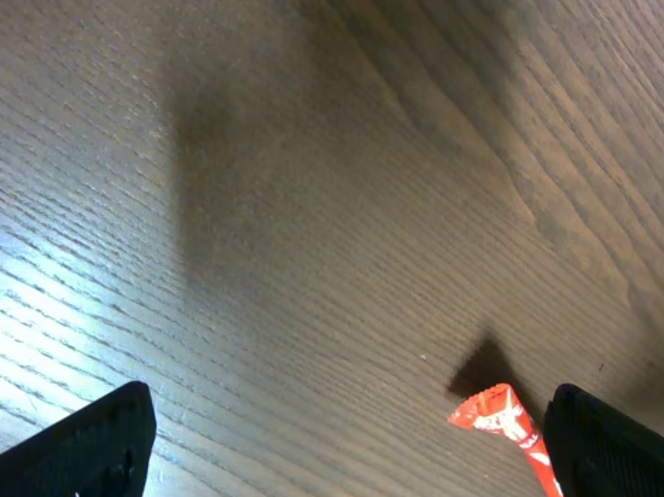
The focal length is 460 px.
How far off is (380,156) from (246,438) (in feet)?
0.442

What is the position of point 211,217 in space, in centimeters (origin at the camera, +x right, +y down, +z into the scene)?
(-4.7, -1.2, 18.0)

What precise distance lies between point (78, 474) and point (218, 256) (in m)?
0.115

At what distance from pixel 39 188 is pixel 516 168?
198mm

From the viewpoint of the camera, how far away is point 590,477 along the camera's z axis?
78mm

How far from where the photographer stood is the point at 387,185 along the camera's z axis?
20.0 centimetres

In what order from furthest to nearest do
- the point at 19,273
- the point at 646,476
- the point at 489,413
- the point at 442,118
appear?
the point at 489,413
the point at 442,118
the point at 19,273
the point at 646,476

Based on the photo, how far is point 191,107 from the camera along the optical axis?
0.171m

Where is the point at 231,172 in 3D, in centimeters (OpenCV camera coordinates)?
(-3.9, -2.9, 18.0)

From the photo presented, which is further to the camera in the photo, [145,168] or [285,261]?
[285,261]

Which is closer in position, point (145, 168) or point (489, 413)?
point (145, 168)

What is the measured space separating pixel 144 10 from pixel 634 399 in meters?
0.323

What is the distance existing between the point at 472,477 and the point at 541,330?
0.087m

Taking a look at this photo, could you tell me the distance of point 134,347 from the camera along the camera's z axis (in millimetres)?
181

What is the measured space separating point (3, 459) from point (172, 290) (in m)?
0.118

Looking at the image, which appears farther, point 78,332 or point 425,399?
point 425,399

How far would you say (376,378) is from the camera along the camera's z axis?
0.216 metres

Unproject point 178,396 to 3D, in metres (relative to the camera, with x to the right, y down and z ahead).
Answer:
(-0.062, 0.060, 0.190)

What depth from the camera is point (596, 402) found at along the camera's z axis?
79 millimetres

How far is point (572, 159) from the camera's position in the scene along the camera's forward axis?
226 mm

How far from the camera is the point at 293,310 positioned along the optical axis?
19.7 centimetres

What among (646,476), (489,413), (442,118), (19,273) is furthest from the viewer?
(489,413)

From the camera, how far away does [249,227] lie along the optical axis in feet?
0.608
